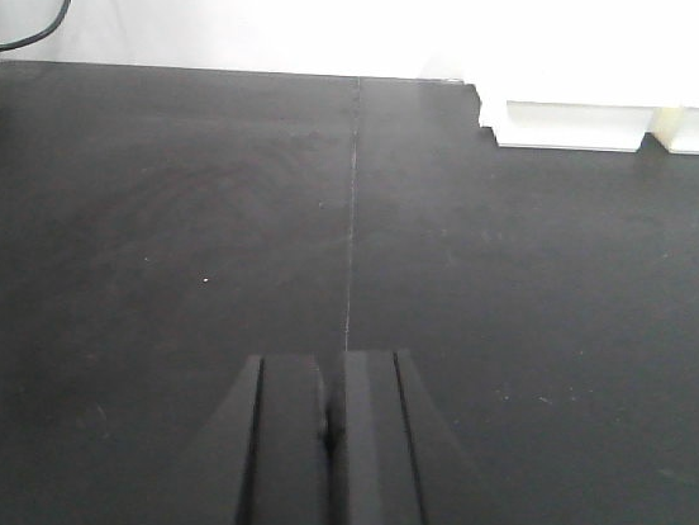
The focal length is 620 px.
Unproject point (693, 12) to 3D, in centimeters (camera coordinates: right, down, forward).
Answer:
(38.7, -28.2, 71.6)

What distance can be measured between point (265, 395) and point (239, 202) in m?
0.40

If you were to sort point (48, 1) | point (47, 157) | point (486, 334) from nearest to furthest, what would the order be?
point (486, 334)
point (47, 157)
point (48, 1)

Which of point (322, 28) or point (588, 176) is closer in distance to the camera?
point (588, 176)

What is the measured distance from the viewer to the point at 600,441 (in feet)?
1.01

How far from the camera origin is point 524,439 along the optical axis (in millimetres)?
308

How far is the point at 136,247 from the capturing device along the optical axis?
0.43 metres

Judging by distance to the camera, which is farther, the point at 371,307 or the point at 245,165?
the point at 245,165

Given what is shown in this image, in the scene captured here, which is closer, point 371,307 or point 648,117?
point 371,307

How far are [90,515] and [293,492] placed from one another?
0.22 meters

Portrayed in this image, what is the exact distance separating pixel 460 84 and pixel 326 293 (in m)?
0.45

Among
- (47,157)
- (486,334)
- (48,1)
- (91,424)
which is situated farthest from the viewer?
(48,1)

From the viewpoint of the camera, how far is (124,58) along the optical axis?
0.77m

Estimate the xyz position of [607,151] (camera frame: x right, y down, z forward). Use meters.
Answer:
(0.242, -0.105, 0.600)

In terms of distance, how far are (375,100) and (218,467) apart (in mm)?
644

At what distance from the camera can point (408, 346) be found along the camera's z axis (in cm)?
35.7

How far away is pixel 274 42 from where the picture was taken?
76.1cm

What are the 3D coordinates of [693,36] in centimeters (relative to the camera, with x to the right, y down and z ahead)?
(39.4, -26.0, 73.1)

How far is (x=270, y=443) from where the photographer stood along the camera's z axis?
88 mm

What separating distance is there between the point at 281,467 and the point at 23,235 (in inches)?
16.38

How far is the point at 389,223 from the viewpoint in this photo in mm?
470

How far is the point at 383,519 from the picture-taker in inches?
2.89

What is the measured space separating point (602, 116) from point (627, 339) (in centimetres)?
27.5
